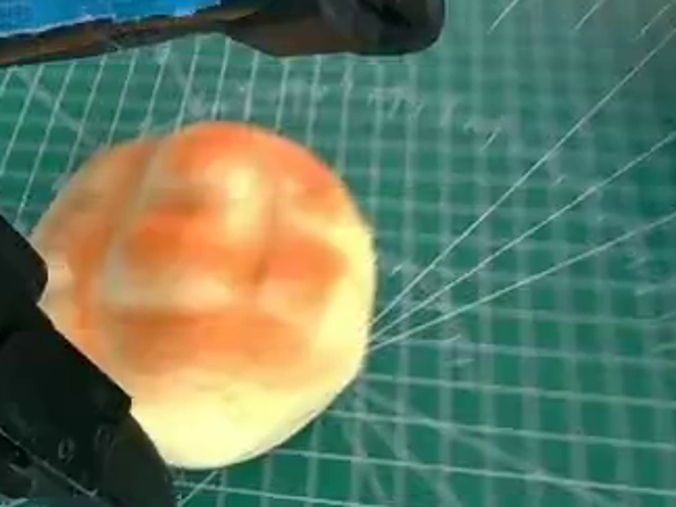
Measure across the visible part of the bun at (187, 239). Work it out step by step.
True span ≈ 7.4 cm
Endpoints: (112, 146), (324, 409)
Span in the image = sqrt((324 - 112)^2 + (409 - 146)^2) = 338 px
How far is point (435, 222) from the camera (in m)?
0.214
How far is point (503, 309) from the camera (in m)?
0.198
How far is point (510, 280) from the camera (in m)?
0.203
